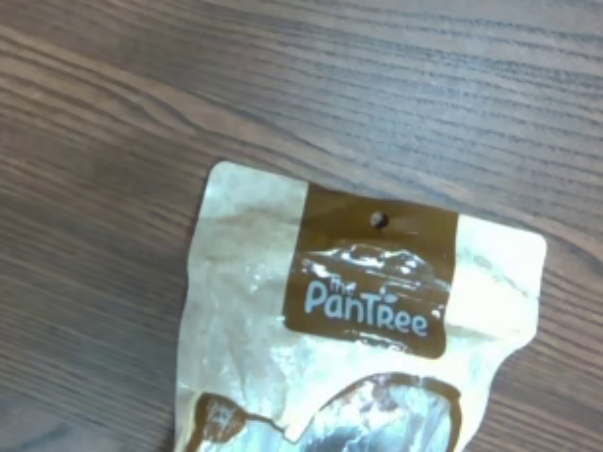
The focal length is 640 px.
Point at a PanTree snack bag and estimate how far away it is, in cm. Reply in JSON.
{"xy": [362, 297], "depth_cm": 26.8}
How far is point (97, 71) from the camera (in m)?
0.287
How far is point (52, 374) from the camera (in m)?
0.291
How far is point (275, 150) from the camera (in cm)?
28.8
